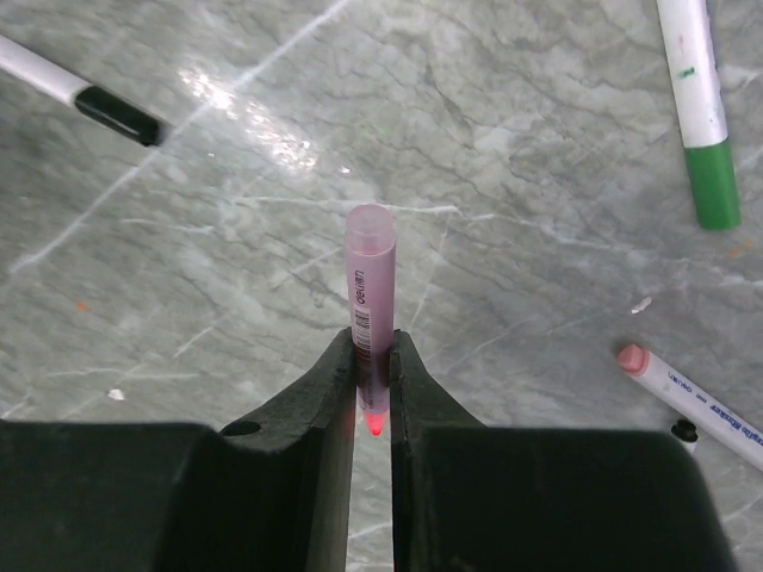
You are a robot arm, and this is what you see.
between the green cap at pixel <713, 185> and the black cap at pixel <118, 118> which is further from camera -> black cap
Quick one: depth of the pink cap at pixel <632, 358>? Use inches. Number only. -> 7.3
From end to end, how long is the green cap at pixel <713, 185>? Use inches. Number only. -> 1.2
